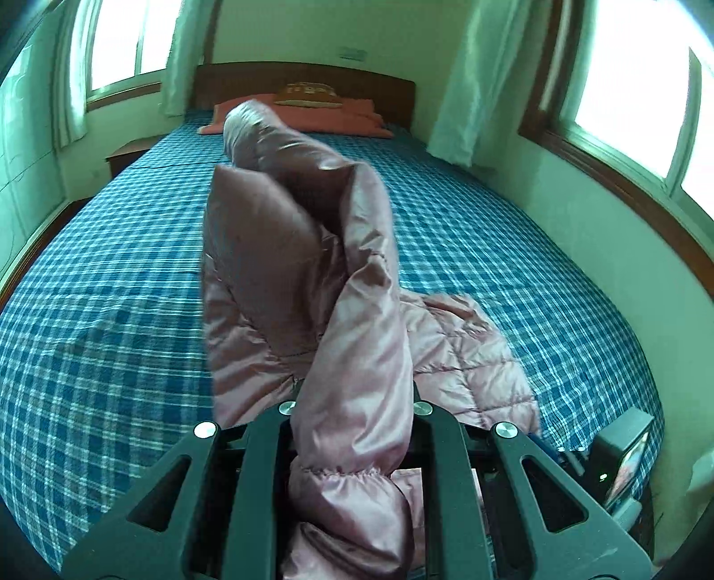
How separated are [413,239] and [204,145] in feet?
2.934

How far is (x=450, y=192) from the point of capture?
83.5cm

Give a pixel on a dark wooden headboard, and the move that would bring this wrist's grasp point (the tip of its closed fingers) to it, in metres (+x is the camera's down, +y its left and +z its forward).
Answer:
[303, 76], offset (-1.376, 0.332, 1.188)

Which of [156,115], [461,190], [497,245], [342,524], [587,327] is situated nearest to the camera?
[342,524]

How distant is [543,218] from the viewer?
0.844m

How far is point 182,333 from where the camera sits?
284 mm

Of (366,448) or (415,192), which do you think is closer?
(366,448)

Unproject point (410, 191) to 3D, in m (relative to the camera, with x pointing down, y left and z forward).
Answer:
(-0.280, -0.147, 0.729)

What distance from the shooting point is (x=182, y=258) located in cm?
37.4

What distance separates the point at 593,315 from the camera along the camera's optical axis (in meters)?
0.504

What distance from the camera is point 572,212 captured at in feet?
2.372

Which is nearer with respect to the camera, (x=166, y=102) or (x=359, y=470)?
(x=359, y=470)

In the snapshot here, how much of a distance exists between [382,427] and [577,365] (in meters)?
0.504

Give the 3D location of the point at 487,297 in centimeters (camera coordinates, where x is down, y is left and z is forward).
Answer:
(0.9, -23.0, 45.3)

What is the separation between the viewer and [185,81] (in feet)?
3.381

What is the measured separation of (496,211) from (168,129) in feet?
6.290

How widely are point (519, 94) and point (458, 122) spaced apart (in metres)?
0.361

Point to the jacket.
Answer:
[303,232]

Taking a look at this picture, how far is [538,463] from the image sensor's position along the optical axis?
0.158 ft

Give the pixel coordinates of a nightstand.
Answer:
[130, 151]
